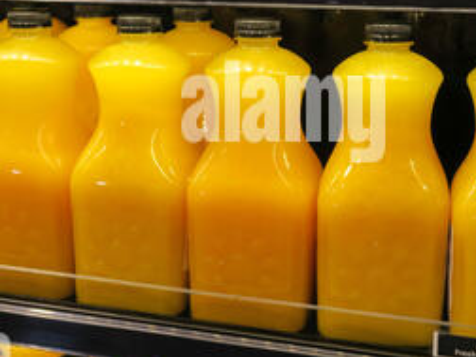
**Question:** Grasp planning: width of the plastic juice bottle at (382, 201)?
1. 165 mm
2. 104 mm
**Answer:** 2.

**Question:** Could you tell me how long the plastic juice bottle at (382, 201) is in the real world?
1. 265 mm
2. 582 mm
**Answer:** 1.

